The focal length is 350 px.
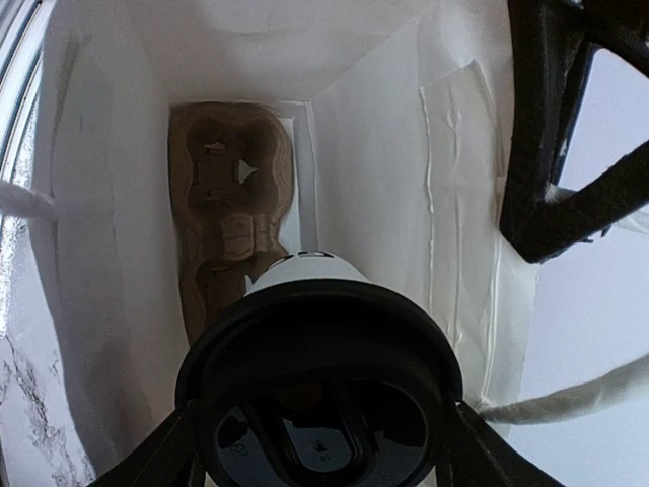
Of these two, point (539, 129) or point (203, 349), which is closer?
point (539, 129)

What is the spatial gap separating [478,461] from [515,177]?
0.069 m

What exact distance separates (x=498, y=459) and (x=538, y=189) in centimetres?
6.3

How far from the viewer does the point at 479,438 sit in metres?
0.066

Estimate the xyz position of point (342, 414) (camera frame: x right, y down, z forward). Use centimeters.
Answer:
(0.7, 4.4, 8.2)

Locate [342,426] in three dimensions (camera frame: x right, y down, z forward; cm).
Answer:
(0.7, 4.9, 8.4)

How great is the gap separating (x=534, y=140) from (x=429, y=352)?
61mm

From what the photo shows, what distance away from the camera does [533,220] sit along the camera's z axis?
0.076 m

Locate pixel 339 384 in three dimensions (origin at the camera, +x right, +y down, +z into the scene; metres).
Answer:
(0.006, 0.034, 0.079)

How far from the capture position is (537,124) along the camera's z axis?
6.6 cm

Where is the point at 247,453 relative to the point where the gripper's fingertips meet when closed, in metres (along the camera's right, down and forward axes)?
(-0.020, 0.005, -0.012)

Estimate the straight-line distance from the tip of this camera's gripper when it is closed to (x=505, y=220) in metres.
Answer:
0.076

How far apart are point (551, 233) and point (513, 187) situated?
0.015 metres

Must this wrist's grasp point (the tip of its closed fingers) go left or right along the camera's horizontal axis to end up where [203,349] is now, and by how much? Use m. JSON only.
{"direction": "left", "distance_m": 0.032}

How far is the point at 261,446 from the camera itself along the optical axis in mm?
81

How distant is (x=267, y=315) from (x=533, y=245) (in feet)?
0.235

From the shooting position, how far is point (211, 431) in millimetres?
79

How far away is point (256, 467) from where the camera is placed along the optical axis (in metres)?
0.082

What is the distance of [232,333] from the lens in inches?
3.52

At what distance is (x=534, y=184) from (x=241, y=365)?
84 mm

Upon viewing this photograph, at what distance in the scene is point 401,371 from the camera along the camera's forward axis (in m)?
0.076

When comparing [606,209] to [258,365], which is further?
[258,365]

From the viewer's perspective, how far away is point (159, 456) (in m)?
0.063

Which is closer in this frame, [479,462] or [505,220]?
[479,462]
